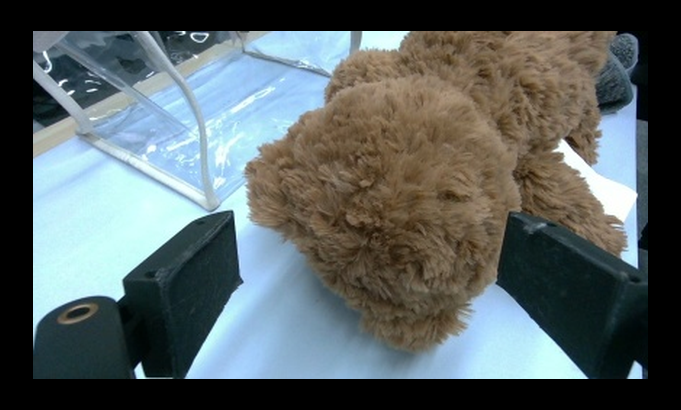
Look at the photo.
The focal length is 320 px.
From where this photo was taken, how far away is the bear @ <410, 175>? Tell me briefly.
The bear @ <410, 175> sits about 0.132 m away.
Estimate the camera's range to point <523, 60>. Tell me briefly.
It's about 0.169 m away.
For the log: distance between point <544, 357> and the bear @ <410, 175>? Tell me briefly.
approx 0.145 m
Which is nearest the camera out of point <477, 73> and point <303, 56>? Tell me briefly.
Point <477, 73>.
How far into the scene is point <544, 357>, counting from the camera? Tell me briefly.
It's 0.183 m away.
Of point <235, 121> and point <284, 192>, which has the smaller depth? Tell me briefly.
Pretty sure it's point <284, 192>.
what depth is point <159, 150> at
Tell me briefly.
I'd say 0.314 m.
